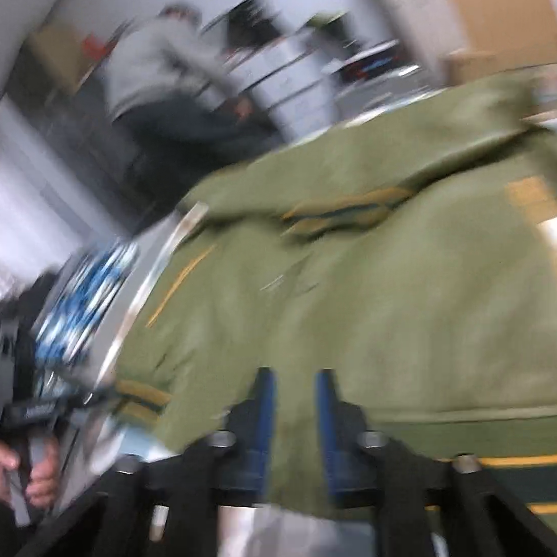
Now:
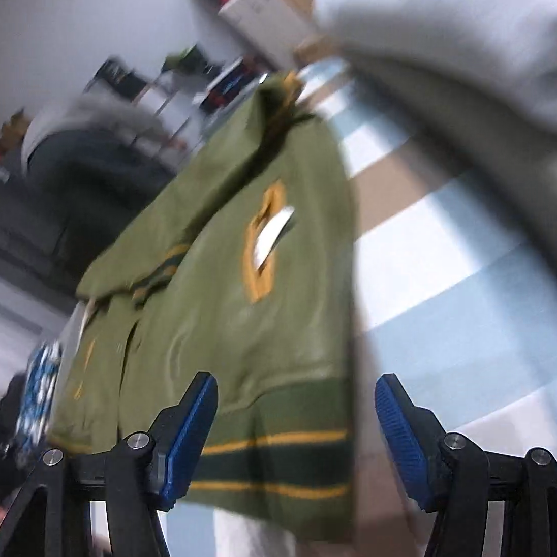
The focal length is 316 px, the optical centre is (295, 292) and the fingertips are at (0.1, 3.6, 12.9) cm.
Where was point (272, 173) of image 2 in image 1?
[524, 166]
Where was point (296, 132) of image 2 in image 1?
[543, 140]
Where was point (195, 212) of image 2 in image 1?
[427, 165]
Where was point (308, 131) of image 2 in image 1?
out of view
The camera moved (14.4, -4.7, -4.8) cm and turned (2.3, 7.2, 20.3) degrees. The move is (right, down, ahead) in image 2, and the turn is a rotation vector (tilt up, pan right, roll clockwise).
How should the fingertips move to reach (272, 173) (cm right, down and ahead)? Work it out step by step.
Same point in image 1: (524, 166)
Lens distortion: too large to triangulate
Depth: about 27.0 cm
Right of the camera: about -2.2 cm
Down from the camera: about -10.8 cm
Offset = (right, down, depth) - fingertips = (-2.2, -10.8, 27.0) - (0.1, 3.6, 12.9) = (-2.3, -14.4, 14.1) cm
Between the fingers? no
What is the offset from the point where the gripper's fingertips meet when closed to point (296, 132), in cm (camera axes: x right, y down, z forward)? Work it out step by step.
Same point in image 1: (543, 140)
Lens distortion: too large to triangulate
Depth: about 28.2 cm
Right of the camera: about 0.1 cm
Down from the camera: about -15.8 cm
Offset = (right, down, depth) - fingertips = (0.1, -15.8, 28.2) - (0.1, 3.6, 12.9) = (0.0, -19.4, 15.3) cm
Between the fingers? no
